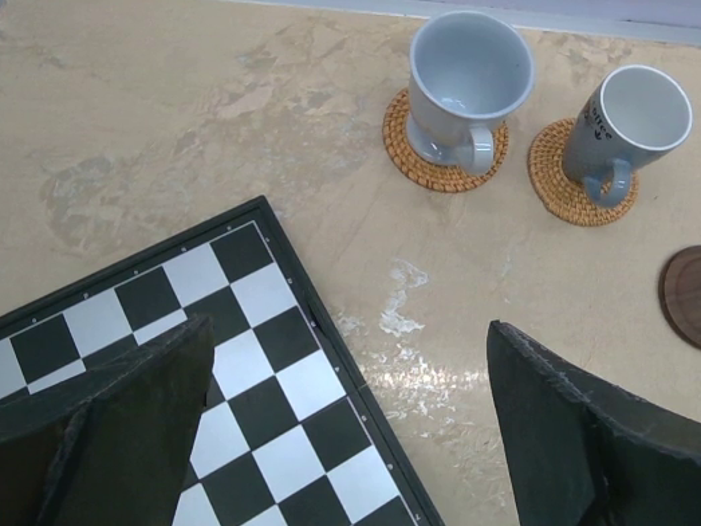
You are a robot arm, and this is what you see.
- Would the gripper's fingertips be past the woven coaster at [437, 177] after a 600 mm push forward? Answer yes or no.
- yes
- Which way — left or right — should the gripper slide to avoid the woven coaster at [437, 177]?
- left
